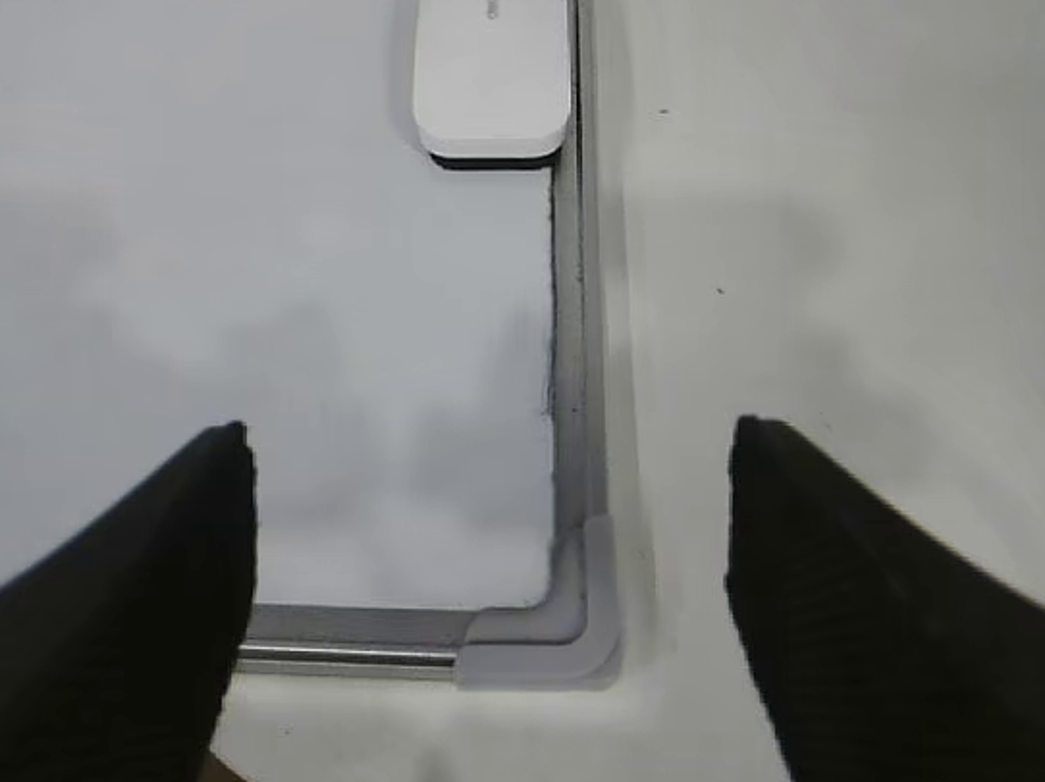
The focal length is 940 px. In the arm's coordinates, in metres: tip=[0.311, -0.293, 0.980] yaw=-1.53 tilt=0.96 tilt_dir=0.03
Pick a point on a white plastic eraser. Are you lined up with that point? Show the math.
White plastic eraser: pixel (490, 78)
Where the gripper would land if lowered straight down: (468, 676)
Offset right in the picture ≈ 0.008 m
Offset up in the picture ≈ 0.226 m
Picture right, in the arm's axes = (cos(yaw), sin(yaw)) = (cos(-1.53), sin(-1.53)) = (0.041, -0.999)
Picture up, in the arm's axes = (-sin(yaw), cos(yaw)) = (0.999, 0.041)
Move = offset right × picture right + offset up × picture up = 0.008 × (0.041, -0.999) + 0.226 × (0.999, 0.041) = (0.226, 0.001) m
New position = tip + move = (0.311, -0.293) + (0.226, 0.001) = (0.537, -0.292) m
Distance to move = √(0.226² + 0.001²) = 0.226 m
Lined up (within 0.02 m)? 0.226 ≥ 0.02, so no
